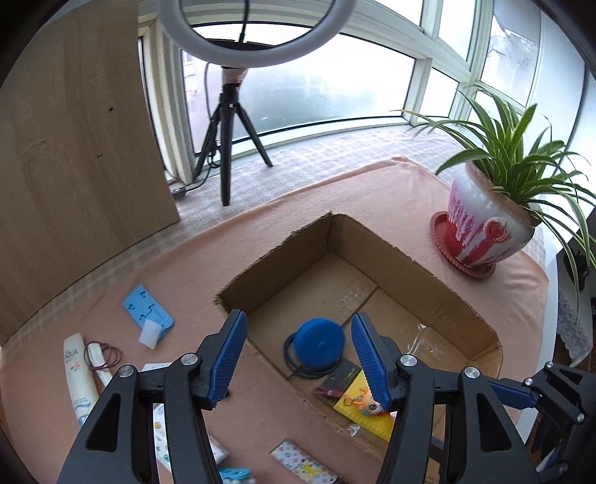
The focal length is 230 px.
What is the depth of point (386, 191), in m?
0.39
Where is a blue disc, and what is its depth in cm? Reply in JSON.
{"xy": [320, 341], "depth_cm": 19.6}
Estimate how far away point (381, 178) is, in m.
0.42
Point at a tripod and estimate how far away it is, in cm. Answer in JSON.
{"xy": [227, 148], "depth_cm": 30.1}
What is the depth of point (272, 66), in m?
0.36
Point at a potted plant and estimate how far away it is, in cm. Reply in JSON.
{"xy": [491, 223], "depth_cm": 20.1}
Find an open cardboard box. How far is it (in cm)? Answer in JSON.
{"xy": [409, 268], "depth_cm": 21.5}
